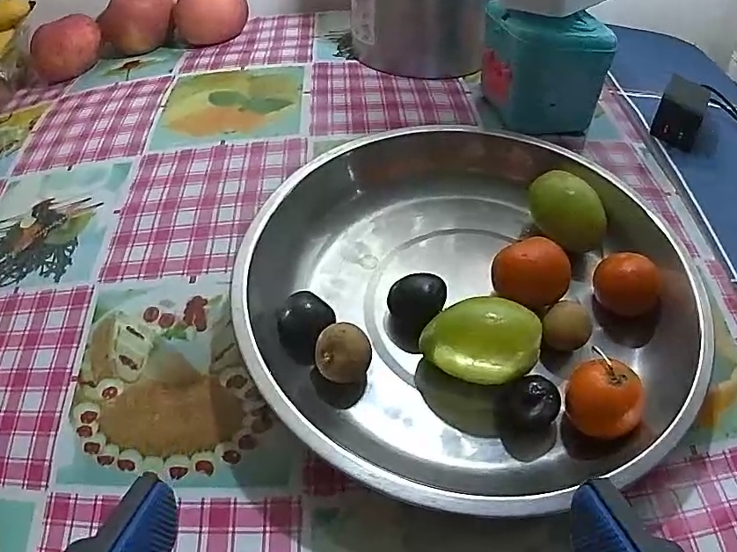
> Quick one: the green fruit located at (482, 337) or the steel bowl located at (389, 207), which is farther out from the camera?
the steel bowl
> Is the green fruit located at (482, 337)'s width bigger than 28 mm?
yes
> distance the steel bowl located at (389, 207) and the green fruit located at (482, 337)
approximately 11.9 cm
